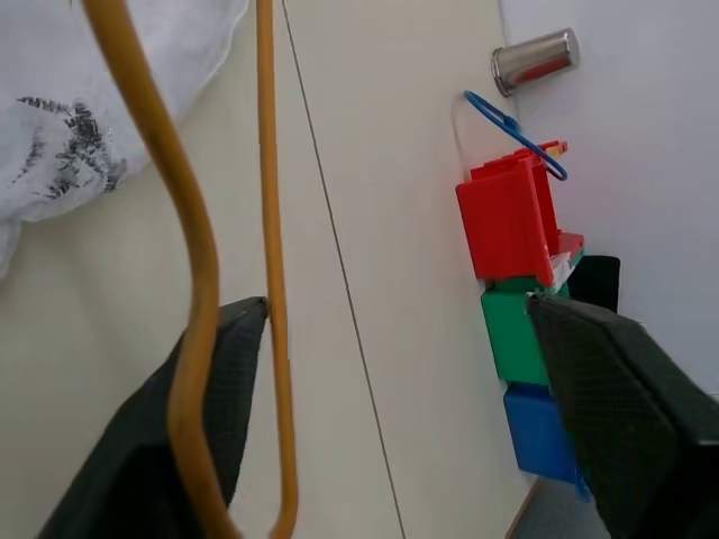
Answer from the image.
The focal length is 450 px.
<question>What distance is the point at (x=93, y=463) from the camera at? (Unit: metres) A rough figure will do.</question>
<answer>0.06 metres</answer>
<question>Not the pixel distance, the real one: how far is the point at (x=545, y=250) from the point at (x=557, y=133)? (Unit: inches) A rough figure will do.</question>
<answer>9 inches</answer>
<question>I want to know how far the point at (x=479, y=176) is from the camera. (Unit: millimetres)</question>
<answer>461 millimetres</answer>
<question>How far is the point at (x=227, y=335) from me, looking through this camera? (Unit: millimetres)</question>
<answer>77 millimetres</answer>
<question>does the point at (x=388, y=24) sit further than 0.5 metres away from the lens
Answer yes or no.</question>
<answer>No</answer>
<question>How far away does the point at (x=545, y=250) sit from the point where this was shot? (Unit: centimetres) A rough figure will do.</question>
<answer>43 centimetres</answer>
